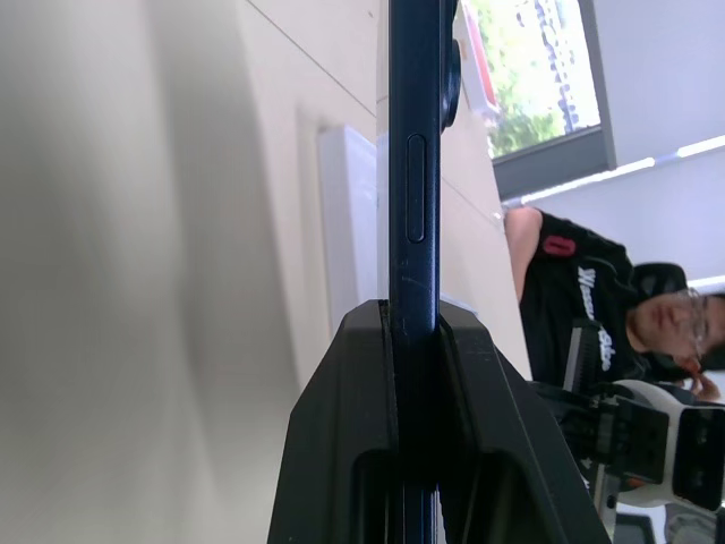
<question>How far away from the viewer does point <295, 51> sit (millimetres)?</question>
<answer>About 258 millimetres</answer>
<question>how far is point <180, 101> from point <403, 128> in real life
Use millimetres.</question>
<answer>About 137 millimetres</answer>
<question>Length of the straight line joining point <705, 408> and point <74, 65> (millimetres)?</question>
<answer>About 334 millimetres</answer>
<question>Point <74, 65> further away than point <705, 408>? Answer yes or no.</question>
<answer>No</answer>
<question>Find the distance between point <343, 217> and point <295, 51>. Use millimetres.</question>
<answer>About 101 millimetres</answer>
